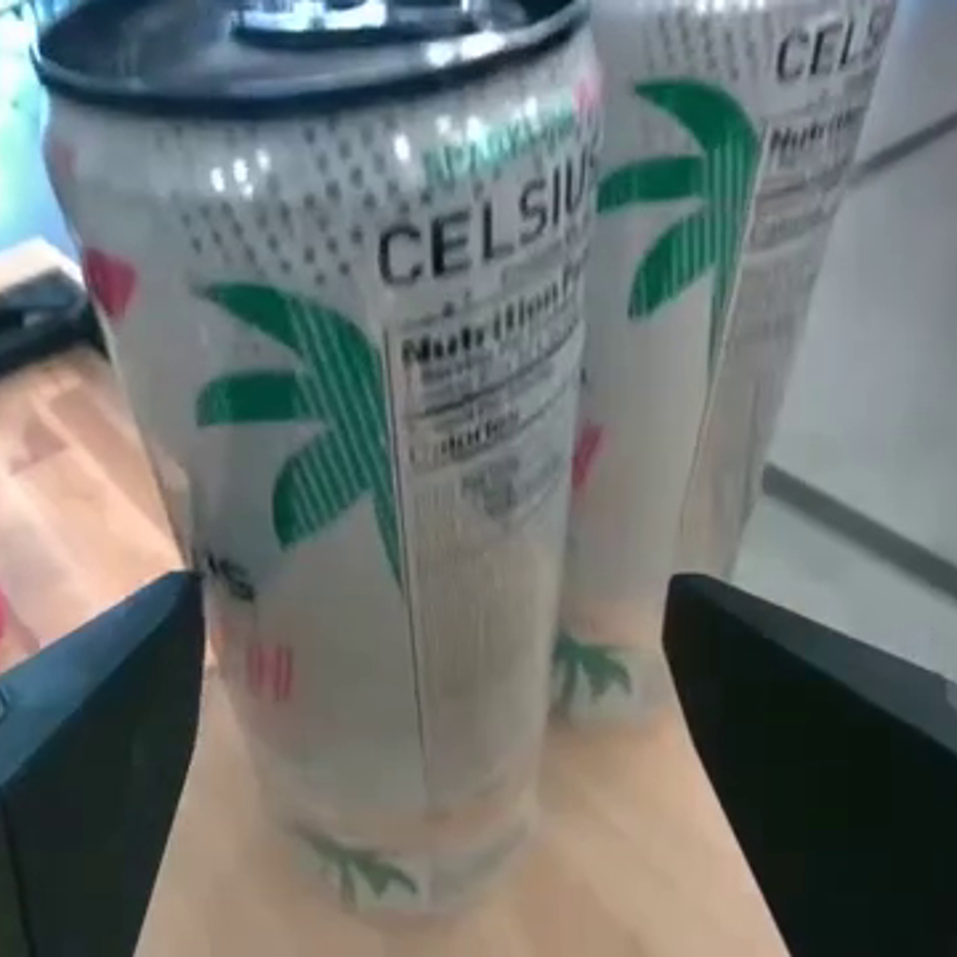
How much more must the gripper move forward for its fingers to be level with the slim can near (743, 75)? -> The slim can near (743, 75) lies ahead of the gripper tips, along the gripper axis, by 0.016 meters.
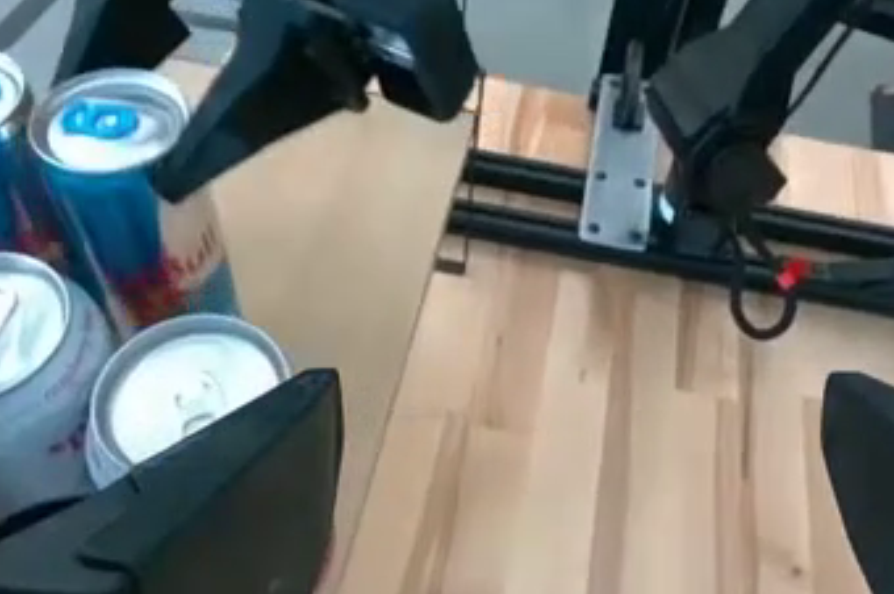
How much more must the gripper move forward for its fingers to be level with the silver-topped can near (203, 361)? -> The silver-topped can near (203, 361) lies ahead of the gripper tips, along the gripper axis, by 0.124 meters.
